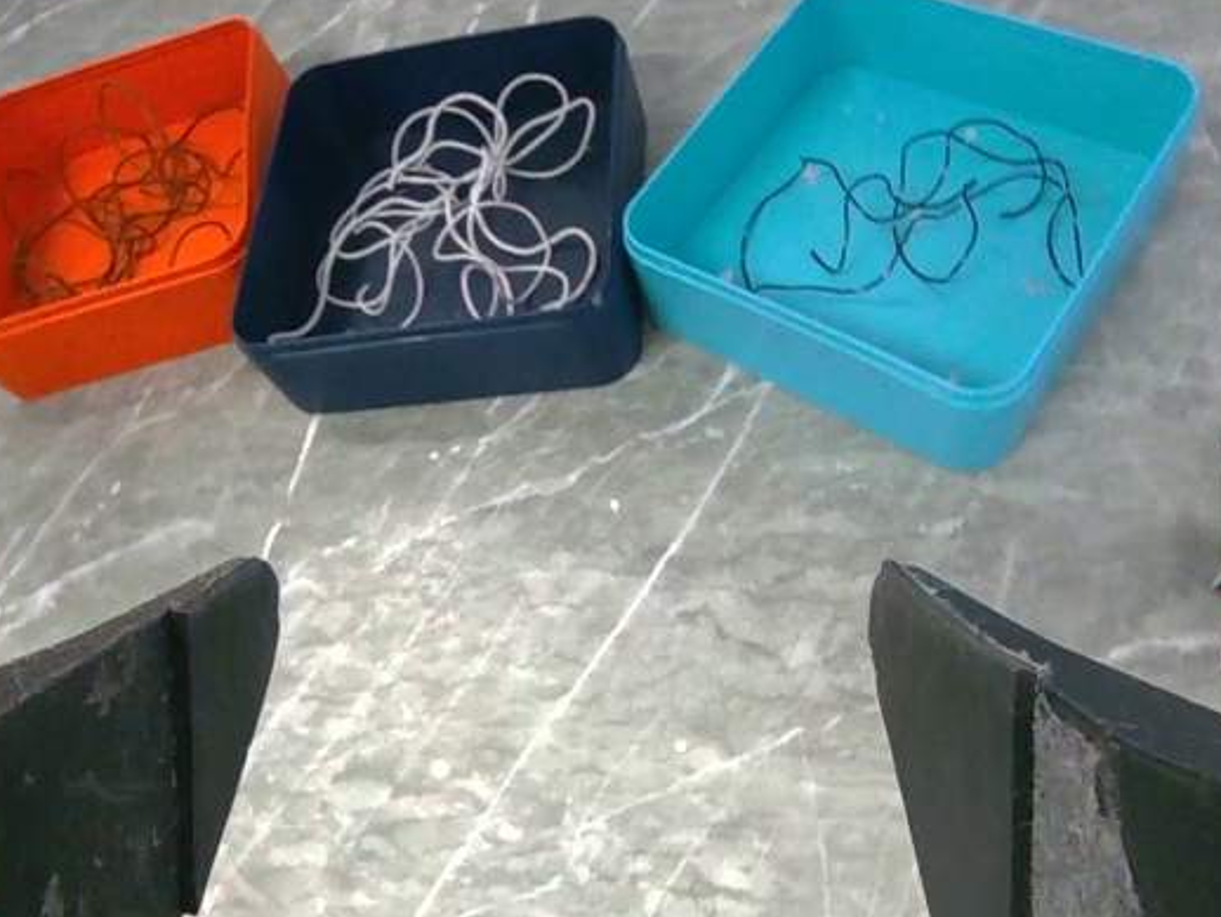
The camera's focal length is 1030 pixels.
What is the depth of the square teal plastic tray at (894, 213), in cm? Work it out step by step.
Actual size ≈ 19.5 cm
Opposite edges: (800, 394), (994, 11)
Apparent size = √((994 - 800)² + (394 - 11)²) = 429 px
Depth = focal length × actual size / apparent size = 1030 × 19.5 / 429 = 46.8 cm
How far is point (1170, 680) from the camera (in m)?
0.364
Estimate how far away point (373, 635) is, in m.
0.445
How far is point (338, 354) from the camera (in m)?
0.458
